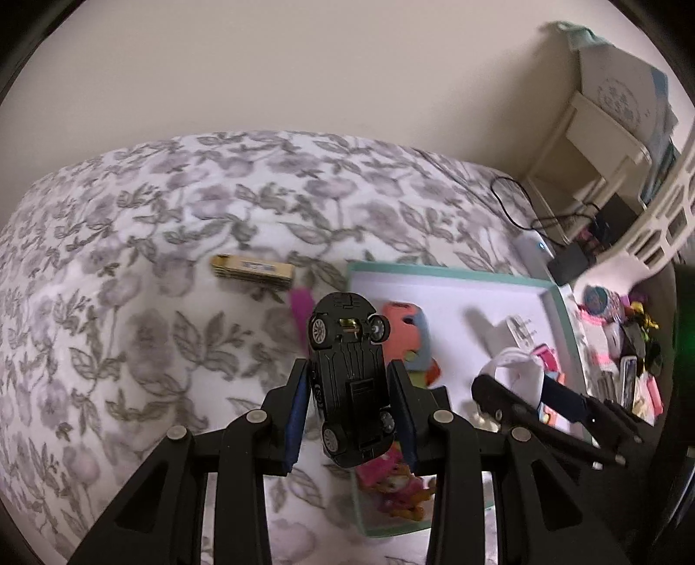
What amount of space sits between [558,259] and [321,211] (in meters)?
0.33

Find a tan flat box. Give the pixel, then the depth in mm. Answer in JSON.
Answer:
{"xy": [252, 271], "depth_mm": 233}

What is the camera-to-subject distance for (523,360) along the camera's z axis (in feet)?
0.52

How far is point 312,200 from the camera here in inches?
12.33

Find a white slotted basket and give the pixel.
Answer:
(669, 208)

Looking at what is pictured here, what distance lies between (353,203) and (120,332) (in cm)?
30.8

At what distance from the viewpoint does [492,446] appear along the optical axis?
64 millimetres

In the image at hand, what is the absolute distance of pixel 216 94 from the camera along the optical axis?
1.064ft

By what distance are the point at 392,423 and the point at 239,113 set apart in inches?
20.03

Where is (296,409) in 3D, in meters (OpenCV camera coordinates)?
(-0.017, 0.038, 0.085)

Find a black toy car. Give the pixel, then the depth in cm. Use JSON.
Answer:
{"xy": [347, 373], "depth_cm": 10.2}

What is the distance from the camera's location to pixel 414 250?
0.30 metres

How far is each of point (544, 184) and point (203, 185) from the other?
0.74m

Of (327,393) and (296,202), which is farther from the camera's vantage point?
(296,202)

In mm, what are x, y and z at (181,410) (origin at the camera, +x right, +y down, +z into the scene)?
(-140, 94, 181)

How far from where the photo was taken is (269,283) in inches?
9.77

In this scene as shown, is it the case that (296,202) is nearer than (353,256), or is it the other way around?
(353,256)

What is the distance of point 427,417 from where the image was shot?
7.7cm

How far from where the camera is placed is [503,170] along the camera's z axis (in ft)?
1.65

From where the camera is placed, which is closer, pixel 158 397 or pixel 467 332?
pixel 158 397
